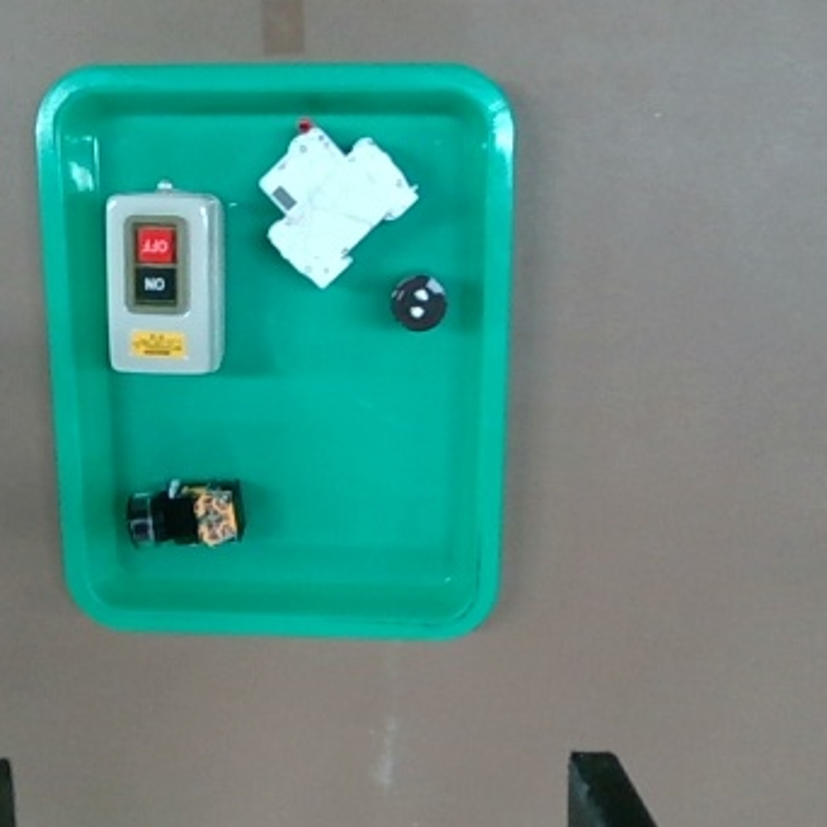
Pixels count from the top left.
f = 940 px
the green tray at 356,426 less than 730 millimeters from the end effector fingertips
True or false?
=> true
